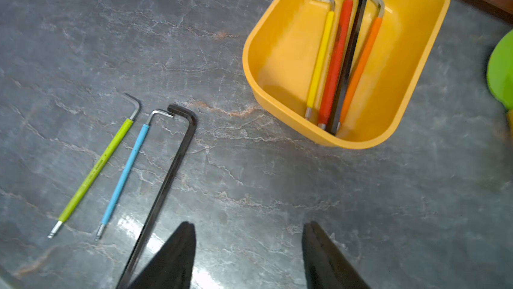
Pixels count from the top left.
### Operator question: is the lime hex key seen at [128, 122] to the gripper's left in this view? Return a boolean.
True

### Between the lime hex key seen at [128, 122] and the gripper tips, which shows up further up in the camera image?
The lime hex key seen at [128, 122]

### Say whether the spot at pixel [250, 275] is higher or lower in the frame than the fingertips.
Lower

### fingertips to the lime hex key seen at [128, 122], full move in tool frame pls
Left: 14.5 cm, then down: 2.4 cm, then forward: 15.7 cm

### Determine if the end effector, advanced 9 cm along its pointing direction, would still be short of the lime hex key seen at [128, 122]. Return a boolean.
True

